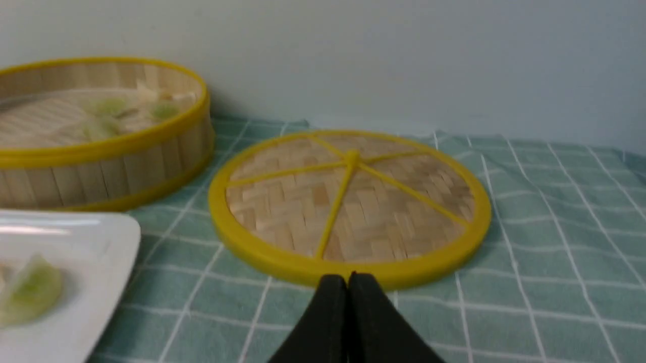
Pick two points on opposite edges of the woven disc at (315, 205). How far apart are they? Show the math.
Actual size ≈ 24.9 cm
Edges: (212, 210), (486, 199)
Size in pixels = √((486 - 212)² + (210 - 199)²) = 274 px
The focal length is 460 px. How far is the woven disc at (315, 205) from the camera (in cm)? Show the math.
Distance from the camera = focal length · actual size / size in pixels = 460 · 24.9 / 274 = 41.8 cm
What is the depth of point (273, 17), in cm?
53.3
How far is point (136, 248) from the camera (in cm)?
33.3
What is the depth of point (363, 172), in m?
0.420
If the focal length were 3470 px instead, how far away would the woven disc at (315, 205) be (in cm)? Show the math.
Distance from the camera = focal length · actual size / size in pixels = 3470 · 24.9 / 274 = 315.3 cm
